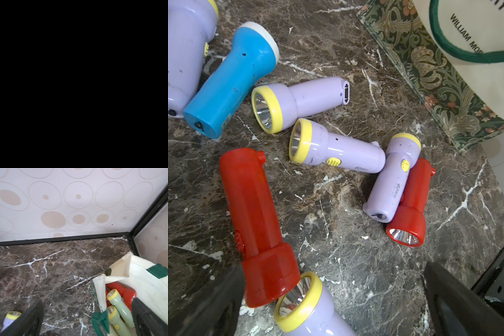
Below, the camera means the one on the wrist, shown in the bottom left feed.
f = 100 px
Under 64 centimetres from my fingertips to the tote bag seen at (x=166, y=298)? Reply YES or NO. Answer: YES
